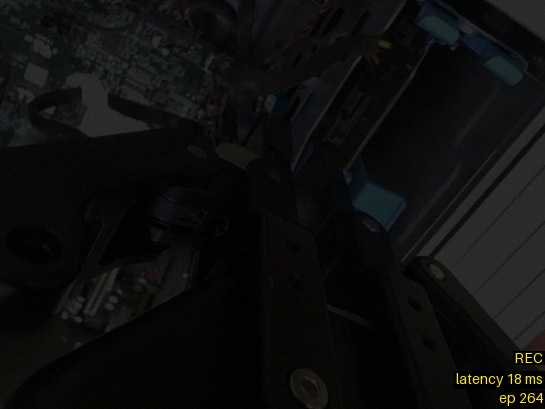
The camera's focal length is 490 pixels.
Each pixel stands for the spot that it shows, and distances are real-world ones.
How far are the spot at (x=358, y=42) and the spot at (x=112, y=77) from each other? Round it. About 0.20 m.
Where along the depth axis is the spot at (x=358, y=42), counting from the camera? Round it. About 0.17 m.
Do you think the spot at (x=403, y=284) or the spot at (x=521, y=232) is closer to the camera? The spot at (x=403, y=284).
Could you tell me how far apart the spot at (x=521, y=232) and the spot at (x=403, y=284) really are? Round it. About 0.37 m.
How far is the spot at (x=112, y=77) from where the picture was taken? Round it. About 0.32 m.
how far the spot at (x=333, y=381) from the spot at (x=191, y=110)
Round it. About 0.29 m.
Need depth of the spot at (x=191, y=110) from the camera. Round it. About 0.33 m.
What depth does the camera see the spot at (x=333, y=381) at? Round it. About 0.07 m.
